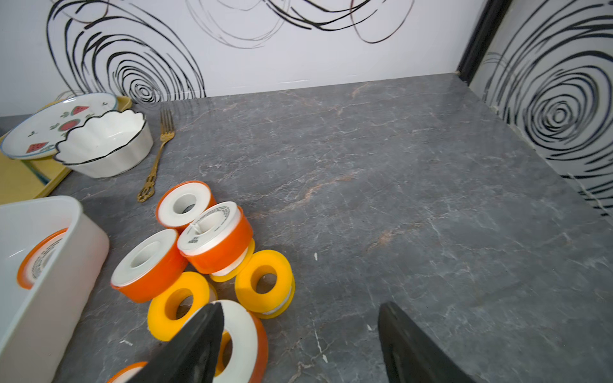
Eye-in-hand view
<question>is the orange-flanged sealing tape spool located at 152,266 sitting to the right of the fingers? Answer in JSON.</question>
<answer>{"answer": false}</answer>
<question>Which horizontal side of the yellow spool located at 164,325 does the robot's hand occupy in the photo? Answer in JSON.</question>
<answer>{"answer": "right"}</answer>
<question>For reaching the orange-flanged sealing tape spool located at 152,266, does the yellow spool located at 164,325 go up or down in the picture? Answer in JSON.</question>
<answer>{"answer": "up"}</answer>
